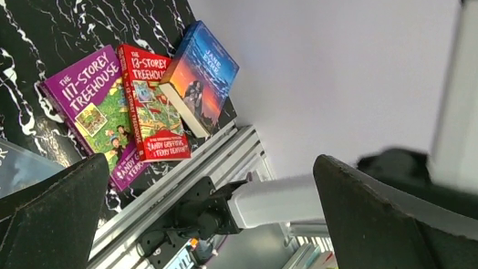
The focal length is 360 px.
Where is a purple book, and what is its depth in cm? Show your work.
Position in the image: (86, 93)
Edges: (75, 64), (138, 174)
Size in pixels = sqrt((138 - 75)^2 + (174 - 64)^2) = 127 px
True size: about 19.5 cm
Depth = focal length * true size / size in pixels = 360 * 19.5 / 127 = 55.3 cm
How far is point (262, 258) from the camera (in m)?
0.806
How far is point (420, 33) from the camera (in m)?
0.611
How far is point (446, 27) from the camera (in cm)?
59.1
